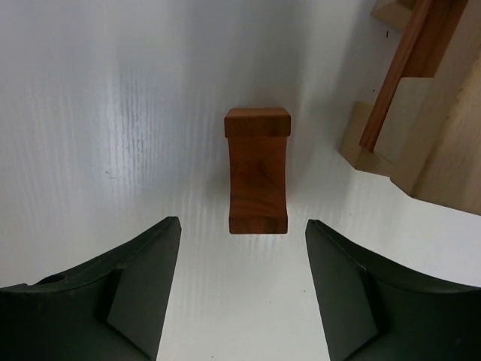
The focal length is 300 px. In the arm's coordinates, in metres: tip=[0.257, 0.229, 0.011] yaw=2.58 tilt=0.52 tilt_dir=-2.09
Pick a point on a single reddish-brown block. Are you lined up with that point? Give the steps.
Single reddish-brown block: pixel (257, 168)
Going straight down, the gripper lands at: (240, 226)
Offset right in the picture ≈ 0.009 m
Offset up in the picture ≈ 0.026 m
Picture right, in the arm's axes = (cos(yaw), sin(yaw)) = (cos(2.58), sin(2.58)) = (-0.846, 0.533)
Picture up, in the arm's axes = (-sin(yaw), cos(yaw)) = (-0.533, -0.846)
Move = offset right * picture right + offset up * picture up = 0.009 * (-0.846, 0.533) + 0.026 * (-0.533, -0.846) = (-0.021, -0.017) m
Target = tip + move = (0.257, 0.229) + (-0.021, -0.017) = (0.236, 0.212) m
Length of the move = sqrt((-0.021)^2 + (-0.017)^2) = 0.027 m
Lined up (within 0.02 m)? 0.027 >= 0.02, so no
